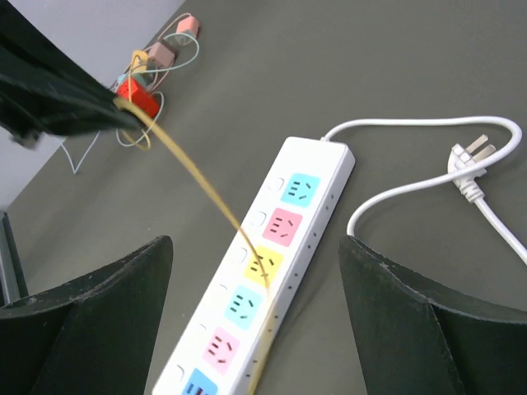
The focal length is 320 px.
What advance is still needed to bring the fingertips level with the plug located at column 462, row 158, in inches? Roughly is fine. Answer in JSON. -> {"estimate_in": 5}
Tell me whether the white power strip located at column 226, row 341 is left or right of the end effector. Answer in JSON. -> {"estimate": "left"}
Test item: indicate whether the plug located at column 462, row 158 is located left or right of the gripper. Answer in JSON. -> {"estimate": "right"}
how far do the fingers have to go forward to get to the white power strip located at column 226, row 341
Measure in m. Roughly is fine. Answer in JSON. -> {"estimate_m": 0.01}
